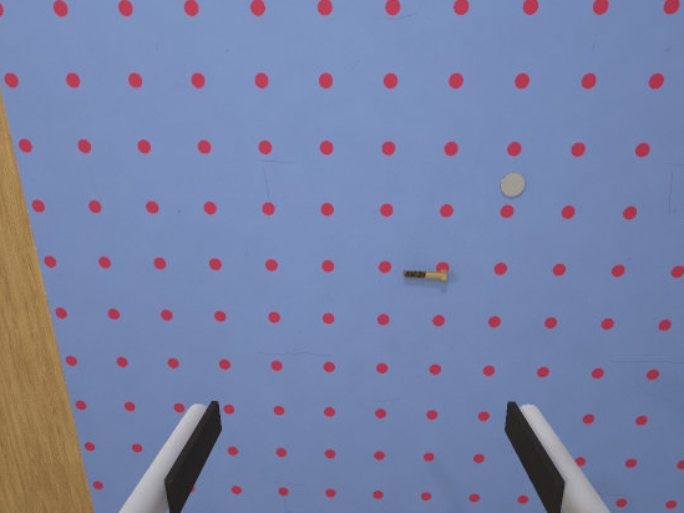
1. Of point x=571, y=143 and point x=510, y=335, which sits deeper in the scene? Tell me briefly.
Point x=510, y=335, I'd say.
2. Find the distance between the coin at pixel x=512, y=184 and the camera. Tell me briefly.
The coin at pixel x=512, y=184 sits about 29.5 centimetres away.
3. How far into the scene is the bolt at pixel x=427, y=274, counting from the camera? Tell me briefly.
31.4 centimetres.
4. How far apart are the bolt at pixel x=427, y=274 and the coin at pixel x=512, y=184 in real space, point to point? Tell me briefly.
Just about 9.9 centimetres.
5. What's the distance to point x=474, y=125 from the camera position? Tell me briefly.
Depth: 28.7 centimetres.
